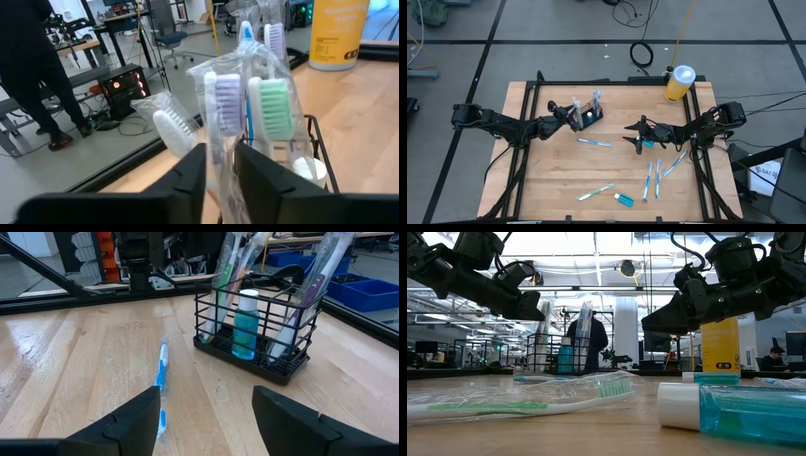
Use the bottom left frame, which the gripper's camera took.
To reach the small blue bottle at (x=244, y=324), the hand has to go right.
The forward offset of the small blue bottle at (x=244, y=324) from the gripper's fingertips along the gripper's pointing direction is 0.18 m.
